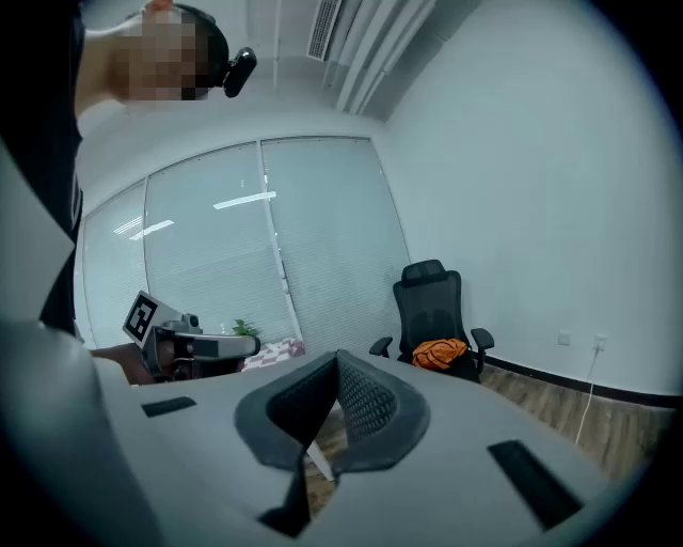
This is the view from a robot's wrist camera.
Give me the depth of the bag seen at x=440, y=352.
71.8 centimeters.
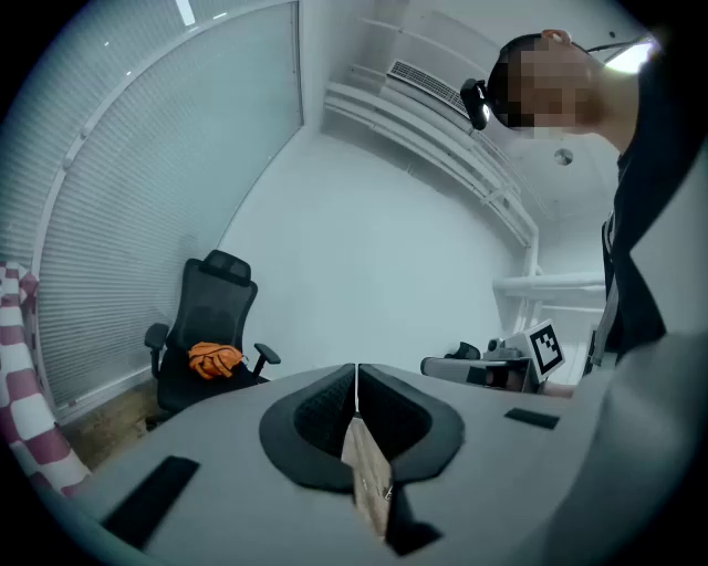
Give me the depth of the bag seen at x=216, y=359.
60.3 centimeters.
